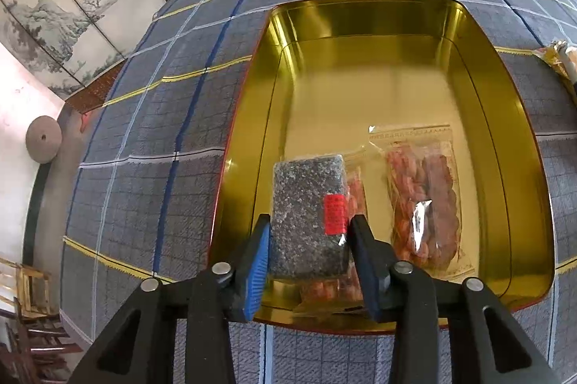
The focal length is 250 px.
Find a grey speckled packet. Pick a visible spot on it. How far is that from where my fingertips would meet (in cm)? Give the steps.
Where the fingertips would meet: at (310, 222), depth ≈ 13.1 cm
Grey speckled packet: at (302, 252), depth ≈ 10.1 cm
Ahead = object depth - fingertip depth = 10.1 - 13.1 = -3.0 cm
Right of the fingertips ≈ -0.4 cm
Down from the fingertips ≈ 0.6 cm
Straight-line distance = sqrt(ahead^2 + right^2 + down^2) = sqrt((-3.0)^2 + (-0.4)^2 + 0.6^2) = 3.1 cm
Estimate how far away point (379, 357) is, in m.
0.107
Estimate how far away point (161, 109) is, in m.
0.236
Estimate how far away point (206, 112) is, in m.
0.216
